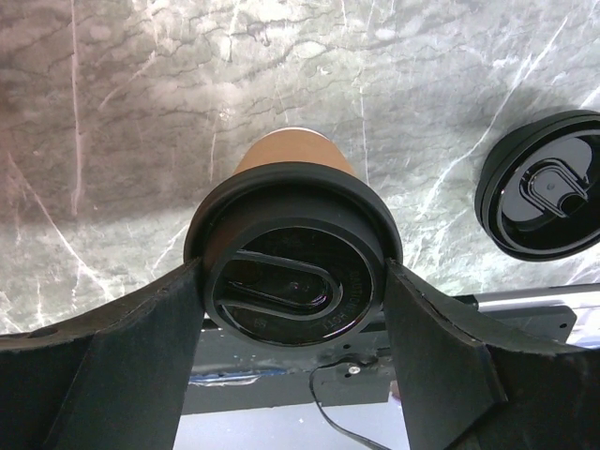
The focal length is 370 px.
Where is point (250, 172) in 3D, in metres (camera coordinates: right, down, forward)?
(-0.020, -0.018, 0.129)

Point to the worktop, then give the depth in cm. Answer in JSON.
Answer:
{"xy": [123, 112], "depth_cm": 20.3}

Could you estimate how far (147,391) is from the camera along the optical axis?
95 mm

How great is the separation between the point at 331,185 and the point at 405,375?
0.066 m

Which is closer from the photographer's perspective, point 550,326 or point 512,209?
point 512,209

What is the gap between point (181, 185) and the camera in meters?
0.229

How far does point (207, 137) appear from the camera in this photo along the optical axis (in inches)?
8.39

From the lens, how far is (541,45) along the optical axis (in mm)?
194

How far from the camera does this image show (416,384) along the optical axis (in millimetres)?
103

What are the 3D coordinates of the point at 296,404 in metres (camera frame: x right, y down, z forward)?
(-0.010, 0.178, 0.360)

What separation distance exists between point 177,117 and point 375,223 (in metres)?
0.134

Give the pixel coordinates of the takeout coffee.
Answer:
[292, 155]

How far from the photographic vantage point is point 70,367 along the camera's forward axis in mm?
64

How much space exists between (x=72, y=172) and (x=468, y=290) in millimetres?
290

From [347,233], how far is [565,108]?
0.179 m

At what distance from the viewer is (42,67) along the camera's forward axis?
18.9 cm

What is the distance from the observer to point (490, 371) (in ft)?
0.203

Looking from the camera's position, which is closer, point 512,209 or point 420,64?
point 420,64

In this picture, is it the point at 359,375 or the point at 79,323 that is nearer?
the point at 79,323
